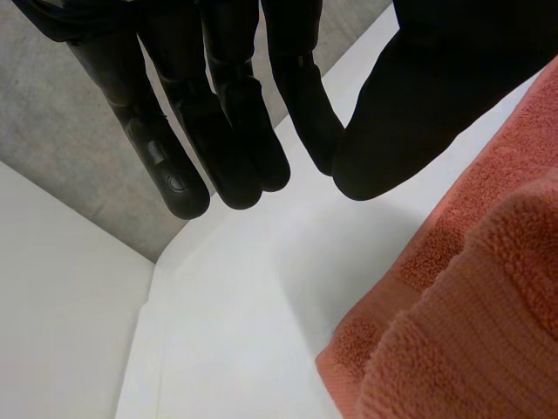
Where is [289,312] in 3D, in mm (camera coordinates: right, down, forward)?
(6, 70, 242)

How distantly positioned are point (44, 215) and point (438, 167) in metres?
0.56

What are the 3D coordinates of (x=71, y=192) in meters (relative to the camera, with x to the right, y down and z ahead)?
(-0.367, -0.035, 0.598)

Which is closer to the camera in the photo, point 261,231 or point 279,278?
point 279,278

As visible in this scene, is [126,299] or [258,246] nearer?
[258,246]

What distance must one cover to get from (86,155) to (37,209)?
118 mm

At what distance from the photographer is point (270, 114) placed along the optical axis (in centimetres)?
63.0

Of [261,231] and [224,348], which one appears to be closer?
[224,348]

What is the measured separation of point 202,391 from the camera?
10.09 inches

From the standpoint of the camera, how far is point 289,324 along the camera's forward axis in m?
0.23

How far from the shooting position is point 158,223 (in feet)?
2.14

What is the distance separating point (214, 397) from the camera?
0.24 m

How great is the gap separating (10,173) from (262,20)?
0.48 metres

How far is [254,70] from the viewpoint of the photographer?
599mm

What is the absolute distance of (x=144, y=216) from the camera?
642 millimetres

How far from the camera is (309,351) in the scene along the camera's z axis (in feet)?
0.67

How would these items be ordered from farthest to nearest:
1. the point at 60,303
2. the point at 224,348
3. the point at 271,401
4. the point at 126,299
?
the point at 126,299
the point at 60,303
the point at 224,348
the point at 271,401

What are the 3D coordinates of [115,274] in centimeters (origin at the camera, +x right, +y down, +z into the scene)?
(-25.9, 9.8, 53.7)

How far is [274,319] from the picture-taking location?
0.25 m

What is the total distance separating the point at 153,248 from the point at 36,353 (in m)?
0.33

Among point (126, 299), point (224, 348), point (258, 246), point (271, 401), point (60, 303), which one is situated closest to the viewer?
point (271, 401)

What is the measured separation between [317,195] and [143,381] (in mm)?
255

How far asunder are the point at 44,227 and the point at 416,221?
522mm
